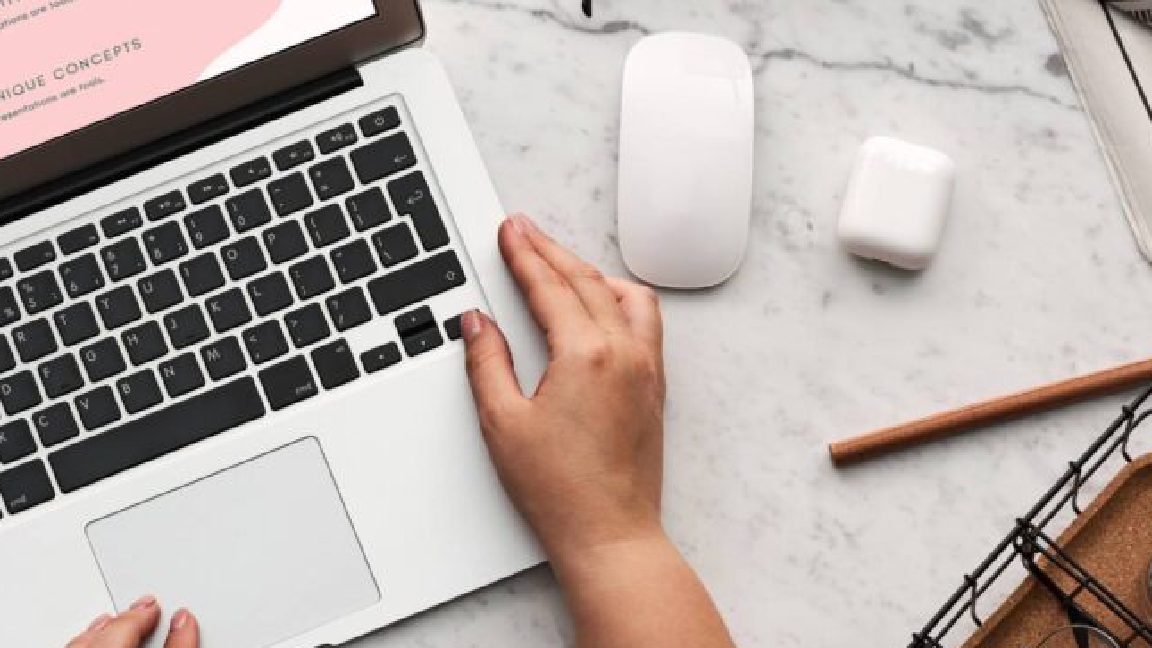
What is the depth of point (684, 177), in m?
0.87
